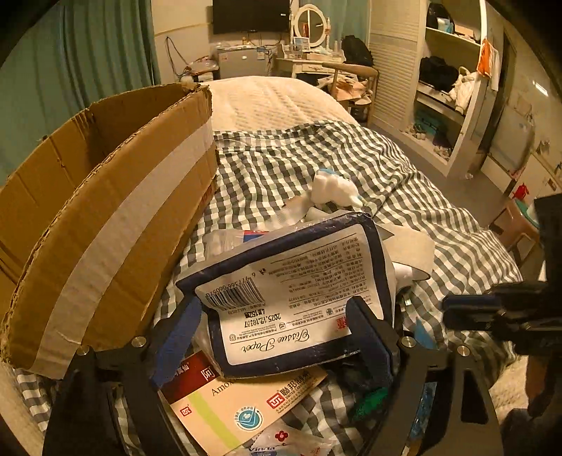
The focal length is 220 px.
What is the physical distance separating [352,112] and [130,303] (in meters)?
2.528

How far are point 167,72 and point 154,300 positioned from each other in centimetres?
223.3

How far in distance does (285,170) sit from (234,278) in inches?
9.09

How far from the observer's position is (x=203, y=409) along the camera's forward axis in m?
0.104

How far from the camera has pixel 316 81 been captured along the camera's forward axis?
153.9 cm

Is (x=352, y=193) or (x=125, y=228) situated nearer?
(x=125, y=228)

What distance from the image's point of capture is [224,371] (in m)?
0.119

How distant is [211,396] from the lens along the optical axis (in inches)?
4.39

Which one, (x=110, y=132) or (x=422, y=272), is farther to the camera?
(x=110, y=132)

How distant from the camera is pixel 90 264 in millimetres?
87

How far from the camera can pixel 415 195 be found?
0.884 ft

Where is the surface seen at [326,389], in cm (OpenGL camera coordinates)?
(4.2, -11.6, -13.6)

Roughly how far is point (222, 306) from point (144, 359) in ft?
0.234

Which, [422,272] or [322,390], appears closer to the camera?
[322,390]

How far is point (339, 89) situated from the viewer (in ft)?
4.104

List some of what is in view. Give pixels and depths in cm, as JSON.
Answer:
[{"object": "tissue pack", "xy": [295, 294], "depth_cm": 12.4}, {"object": "checked bedspread", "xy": [316, 158], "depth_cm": 32.3}, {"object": "cardboard box", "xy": [105, 217], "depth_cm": 9.4}]

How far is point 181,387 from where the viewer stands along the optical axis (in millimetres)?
112

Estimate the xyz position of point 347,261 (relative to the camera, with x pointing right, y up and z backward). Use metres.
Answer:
(0.043, -0.012, -0.118)
